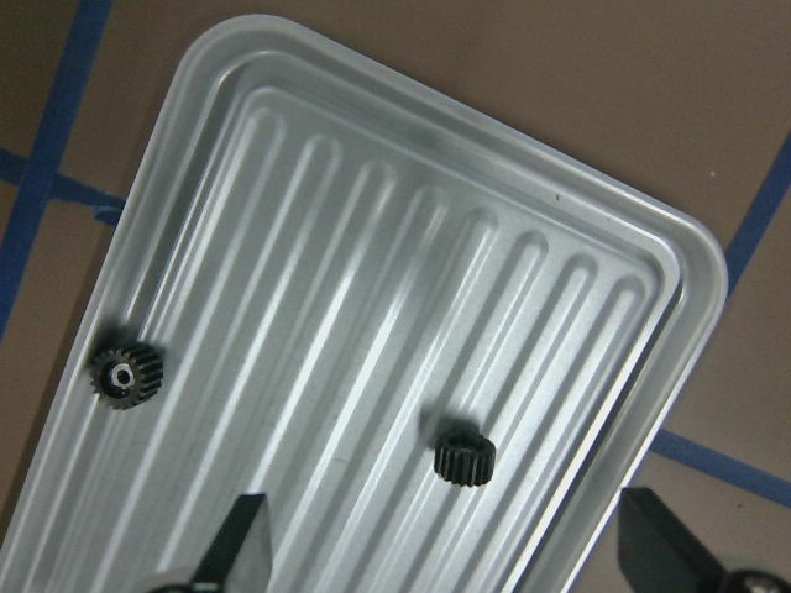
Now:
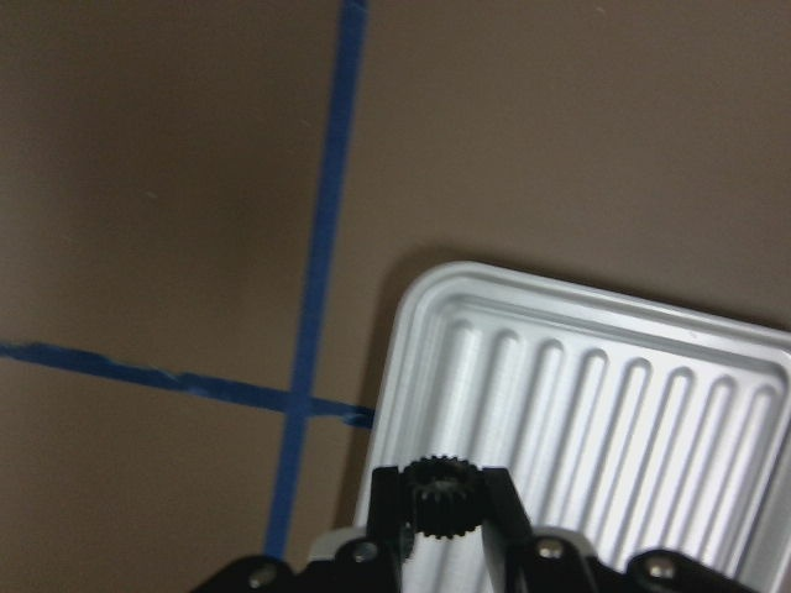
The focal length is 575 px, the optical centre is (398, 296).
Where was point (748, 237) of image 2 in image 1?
[642, 80]
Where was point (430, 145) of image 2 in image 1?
out of view
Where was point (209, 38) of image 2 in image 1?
out of view
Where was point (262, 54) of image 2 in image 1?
out of view
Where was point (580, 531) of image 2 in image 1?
[378, 419]
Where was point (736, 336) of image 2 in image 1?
[606, 205]
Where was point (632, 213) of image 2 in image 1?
[504, 12]
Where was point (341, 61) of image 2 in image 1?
out of view
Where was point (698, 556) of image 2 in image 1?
[518, 479]
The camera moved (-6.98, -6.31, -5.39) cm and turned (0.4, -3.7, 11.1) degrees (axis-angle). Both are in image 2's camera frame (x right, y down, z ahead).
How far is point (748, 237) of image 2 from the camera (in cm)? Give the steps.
Same point in image 1: (642, 80)
Lens distortion: small
Without the rotation = (642, 80) rotated by (-0.4, 3.7, -11.1) degrees = (638, 31)
Parallax in y = 31 - 237 = -206 px
Pixels from centre = 31 - 296 = -265 px
Depth = (focal length * move down - pixels from centre * move ahead) / parallax = (575 * (-6.31) - (-265) * (-5.39)) / (-206) = (-3628.25 - 1428.35) / (-206) = -5056.6 / (-206) = 24.5 cm
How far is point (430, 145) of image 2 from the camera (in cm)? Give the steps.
Same point in image 1: out of view, so can't triangulate
Estimated depth: about 23.3 cm
